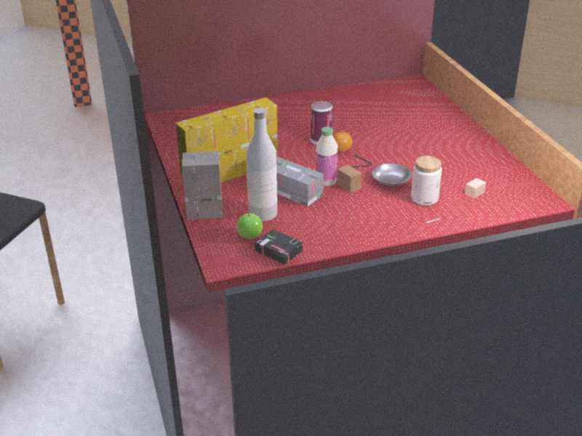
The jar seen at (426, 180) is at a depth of 2.09 m.
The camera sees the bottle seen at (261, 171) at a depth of 2.00 m.
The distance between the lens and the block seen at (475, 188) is 2.15 m.
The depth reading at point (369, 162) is 2.33 m.
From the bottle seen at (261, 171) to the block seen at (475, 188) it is 0.59 m.
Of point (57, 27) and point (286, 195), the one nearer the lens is point (286, 195).
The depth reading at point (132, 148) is 1.80 m.
